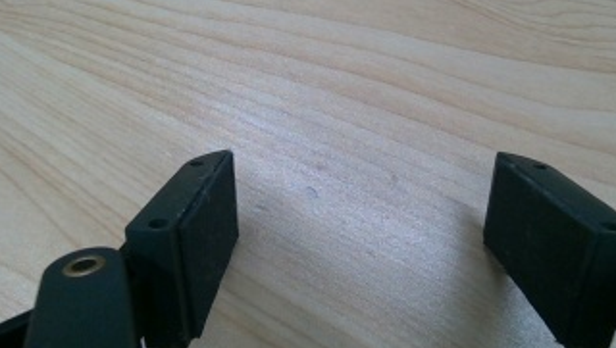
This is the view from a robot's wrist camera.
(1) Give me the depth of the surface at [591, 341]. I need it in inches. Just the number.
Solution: 2.6
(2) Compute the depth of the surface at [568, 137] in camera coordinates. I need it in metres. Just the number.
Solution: 0.116
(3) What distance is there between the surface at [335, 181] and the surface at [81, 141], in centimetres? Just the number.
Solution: 7.4
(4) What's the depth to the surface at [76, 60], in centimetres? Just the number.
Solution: 13.7
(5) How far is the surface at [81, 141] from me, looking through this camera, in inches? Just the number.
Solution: 4.8
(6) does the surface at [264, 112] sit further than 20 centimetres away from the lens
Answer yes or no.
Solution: No
